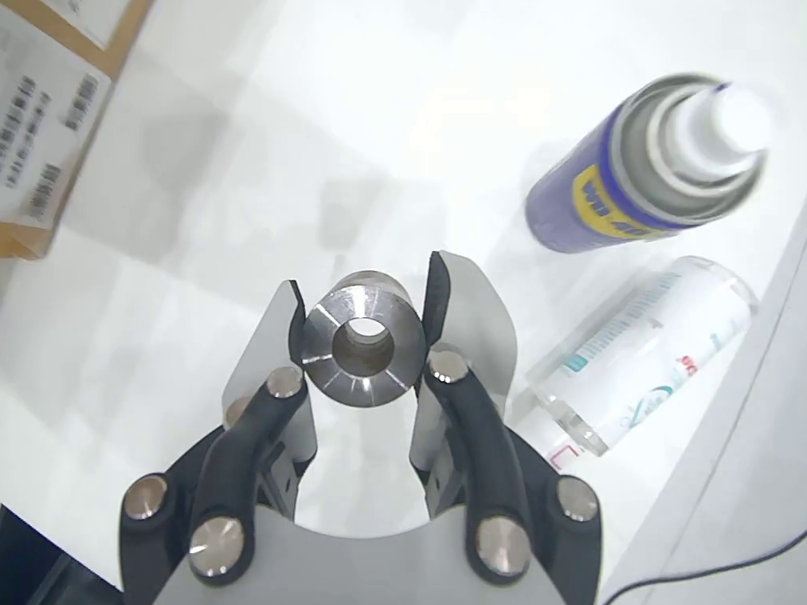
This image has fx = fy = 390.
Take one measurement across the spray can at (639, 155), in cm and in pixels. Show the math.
Actual span ~ 3.8 cm
Edge pixels: (605, 119), (702, 224)
Span in pixels = sqrt((702 - 605)**2 + (224 - 119)**2) = 143 px
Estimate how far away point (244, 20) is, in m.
0.22
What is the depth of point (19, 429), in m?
0.24
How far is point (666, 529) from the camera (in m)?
0.69
